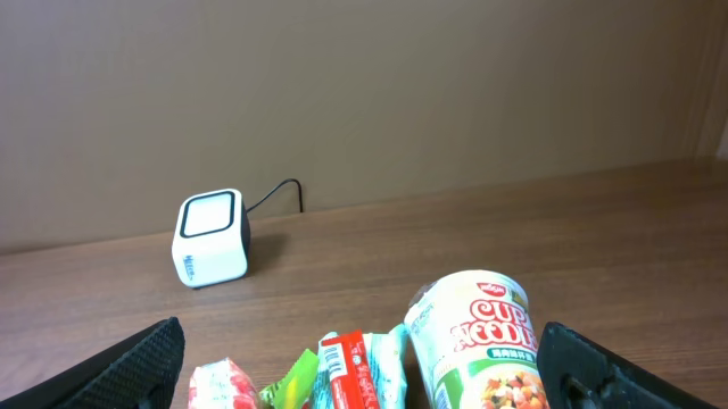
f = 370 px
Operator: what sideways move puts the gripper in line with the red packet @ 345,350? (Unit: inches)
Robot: 0.5 left
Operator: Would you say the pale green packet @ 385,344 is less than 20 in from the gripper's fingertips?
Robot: yes
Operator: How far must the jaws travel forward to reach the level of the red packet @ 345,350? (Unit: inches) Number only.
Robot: 5.5
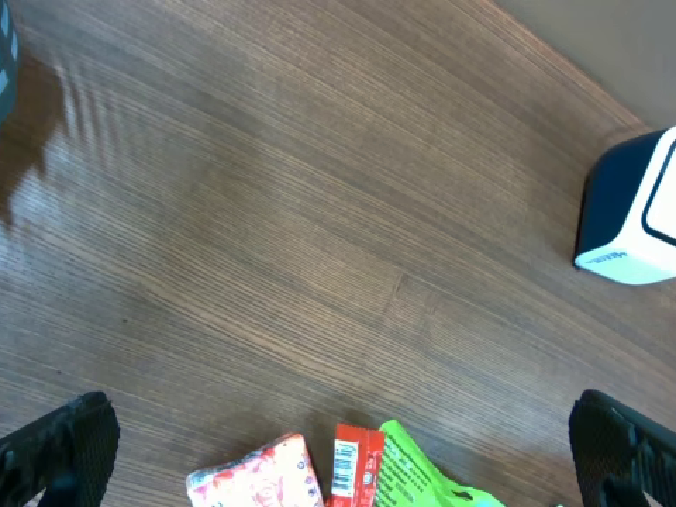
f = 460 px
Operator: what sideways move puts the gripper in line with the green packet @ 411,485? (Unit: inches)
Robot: 1.8 right
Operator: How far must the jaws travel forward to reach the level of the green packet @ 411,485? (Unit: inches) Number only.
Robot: 5.6
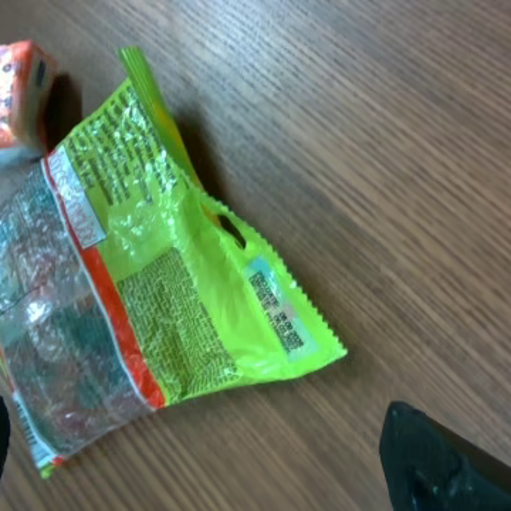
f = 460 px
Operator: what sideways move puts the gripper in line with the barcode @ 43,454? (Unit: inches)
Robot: 2.9 left
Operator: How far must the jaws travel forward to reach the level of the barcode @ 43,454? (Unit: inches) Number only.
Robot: 3.5
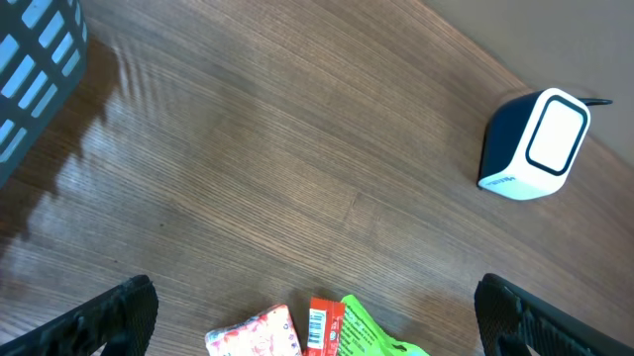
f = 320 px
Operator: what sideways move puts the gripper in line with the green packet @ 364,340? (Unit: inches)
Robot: 1.8 right
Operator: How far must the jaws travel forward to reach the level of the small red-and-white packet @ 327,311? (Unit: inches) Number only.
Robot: 5.8
